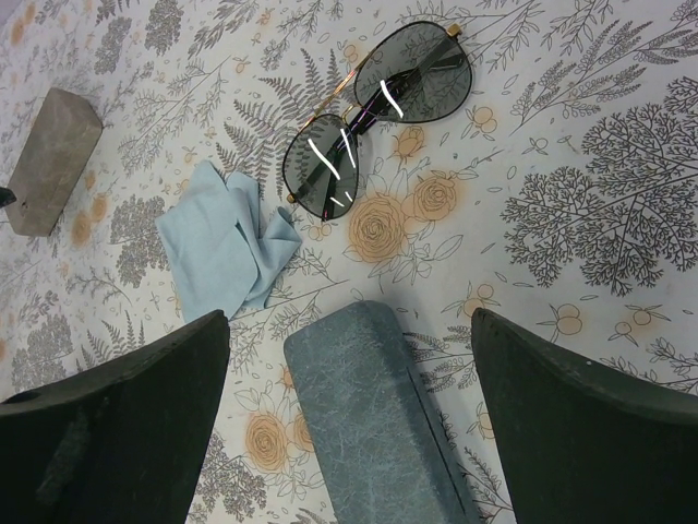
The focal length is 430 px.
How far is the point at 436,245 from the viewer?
0.25m

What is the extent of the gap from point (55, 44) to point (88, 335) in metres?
0.37

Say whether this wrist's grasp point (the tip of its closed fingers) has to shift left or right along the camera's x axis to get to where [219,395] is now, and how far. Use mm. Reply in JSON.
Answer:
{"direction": "left", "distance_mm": 41}

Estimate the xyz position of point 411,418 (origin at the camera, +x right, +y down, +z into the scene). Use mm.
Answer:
(29, 76, 213)

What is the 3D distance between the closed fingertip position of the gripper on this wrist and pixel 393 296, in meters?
0.11

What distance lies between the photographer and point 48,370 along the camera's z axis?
0.48m

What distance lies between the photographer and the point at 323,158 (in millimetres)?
291

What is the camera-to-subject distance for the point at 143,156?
408 mm

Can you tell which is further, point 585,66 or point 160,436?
point 585,66

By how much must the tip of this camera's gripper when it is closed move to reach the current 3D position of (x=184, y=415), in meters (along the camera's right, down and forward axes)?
(-0.042, 0.019, -0.040)

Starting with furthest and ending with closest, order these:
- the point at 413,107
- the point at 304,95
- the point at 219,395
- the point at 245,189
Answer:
the point at 245,189 > the point at 304,95 > the point at 413,107 > the point at 219,395

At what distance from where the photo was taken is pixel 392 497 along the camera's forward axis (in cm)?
21.3

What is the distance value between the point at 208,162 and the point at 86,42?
28.1 cm

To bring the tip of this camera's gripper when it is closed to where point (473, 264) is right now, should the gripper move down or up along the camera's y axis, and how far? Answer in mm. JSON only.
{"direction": "up", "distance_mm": 20}

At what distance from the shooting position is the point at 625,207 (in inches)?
7.82

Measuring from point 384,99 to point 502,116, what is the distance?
0.246ft

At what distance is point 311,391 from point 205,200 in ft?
0.62

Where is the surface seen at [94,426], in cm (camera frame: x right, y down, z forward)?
(-4.4, 2.7, 7.2)

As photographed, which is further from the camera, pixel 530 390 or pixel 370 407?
pixel 370 407

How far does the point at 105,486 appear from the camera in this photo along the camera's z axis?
0.247 ft

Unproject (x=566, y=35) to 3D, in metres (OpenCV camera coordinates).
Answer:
(0.109, -0.118, 0.217)

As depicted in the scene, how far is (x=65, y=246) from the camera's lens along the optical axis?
47.8 centimetres

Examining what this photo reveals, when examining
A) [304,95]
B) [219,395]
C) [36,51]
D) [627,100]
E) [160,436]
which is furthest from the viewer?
[36,51]

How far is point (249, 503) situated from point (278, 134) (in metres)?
0.27

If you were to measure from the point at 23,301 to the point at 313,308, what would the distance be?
451 millimetres

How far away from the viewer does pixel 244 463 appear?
314 mm
